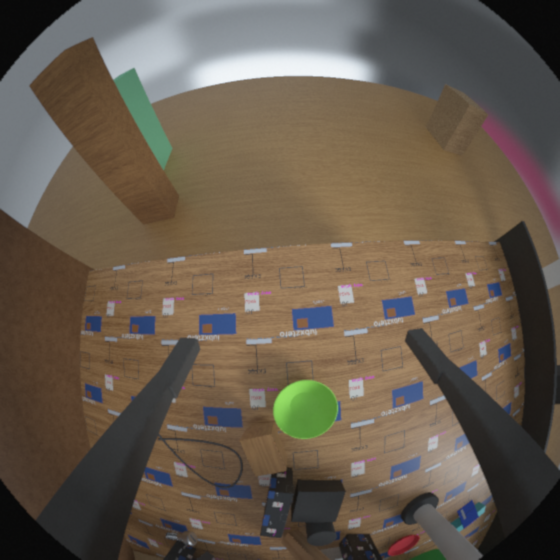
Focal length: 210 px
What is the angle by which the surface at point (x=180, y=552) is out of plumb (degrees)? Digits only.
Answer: 0
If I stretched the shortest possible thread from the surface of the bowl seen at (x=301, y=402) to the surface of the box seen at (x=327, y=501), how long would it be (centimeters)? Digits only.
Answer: 10
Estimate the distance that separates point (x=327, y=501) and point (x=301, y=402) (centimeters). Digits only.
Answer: 19
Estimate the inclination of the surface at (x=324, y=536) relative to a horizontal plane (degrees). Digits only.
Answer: 2
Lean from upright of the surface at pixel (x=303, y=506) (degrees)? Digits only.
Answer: 90
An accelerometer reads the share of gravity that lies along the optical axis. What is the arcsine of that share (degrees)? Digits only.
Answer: 71
